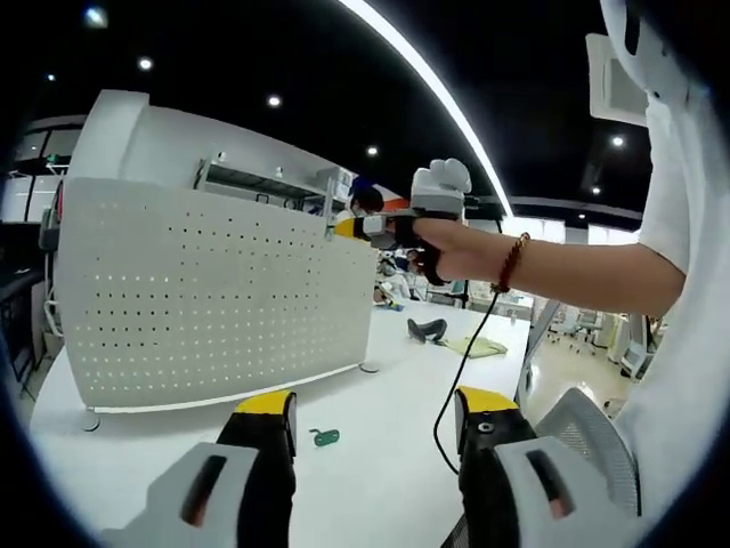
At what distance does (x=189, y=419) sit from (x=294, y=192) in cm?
283.7

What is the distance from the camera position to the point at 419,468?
0.27 metres

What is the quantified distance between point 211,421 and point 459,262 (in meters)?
0.45

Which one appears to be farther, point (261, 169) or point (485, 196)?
point (485, 196)

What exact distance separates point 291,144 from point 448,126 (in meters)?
2.19

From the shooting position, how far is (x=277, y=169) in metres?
2.20

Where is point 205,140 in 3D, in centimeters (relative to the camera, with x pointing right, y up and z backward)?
(-186.4, 156.2, -191.3)

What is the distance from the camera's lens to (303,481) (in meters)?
0.22

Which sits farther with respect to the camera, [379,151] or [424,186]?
[379,151]

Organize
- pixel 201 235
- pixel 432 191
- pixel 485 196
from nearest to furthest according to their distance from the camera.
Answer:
pixel 432 191 < pixel 201 235 < pixel 485 196

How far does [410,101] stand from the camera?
2.28 meters

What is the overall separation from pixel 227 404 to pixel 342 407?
0.23 m

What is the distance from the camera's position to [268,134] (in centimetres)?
257.9

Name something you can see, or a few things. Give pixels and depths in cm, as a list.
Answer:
- white table (376, 480): 24.4 cm
- white pegboard (217, 303): 34.1 cm
- green hook (325, 436): 31.1 cm
- worktop (388, 411): 43.1 cm

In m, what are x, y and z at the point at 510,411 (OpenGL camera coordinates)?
(0.058, -0.054, -0.076)

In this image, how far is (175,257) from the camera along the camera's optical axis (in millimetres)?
276

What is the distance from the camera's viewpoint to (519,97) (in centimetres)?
169.9

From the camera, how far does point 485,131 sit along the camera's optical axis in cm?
255.6
